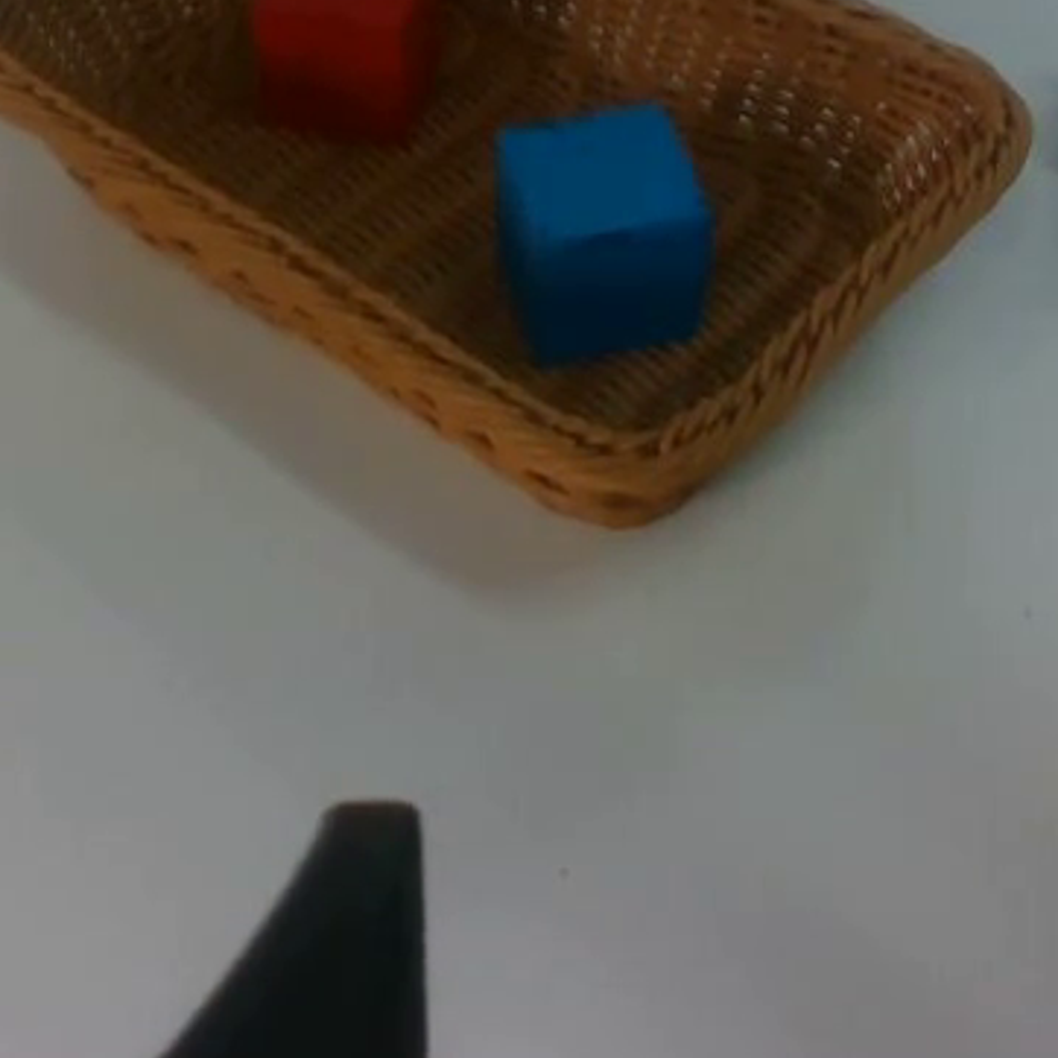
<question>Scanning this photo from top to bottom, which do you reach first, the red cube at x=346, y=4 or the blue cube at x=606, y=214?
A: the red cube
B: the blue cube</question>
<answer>A: the red cube</answer>
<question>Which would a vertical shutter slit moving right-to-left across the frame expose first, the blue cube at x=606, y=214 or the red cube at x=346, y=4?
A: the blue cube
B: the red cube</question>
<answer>A: the blue cube</answer>
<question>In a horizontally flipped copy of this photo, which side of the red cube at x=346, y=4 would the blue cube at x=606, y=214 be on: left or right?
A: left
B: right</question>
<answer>A: left</answer>
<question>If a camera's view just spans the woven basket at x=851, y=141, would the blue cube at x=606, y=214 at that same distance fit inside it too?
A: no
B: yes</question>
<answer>B: yes</answer>
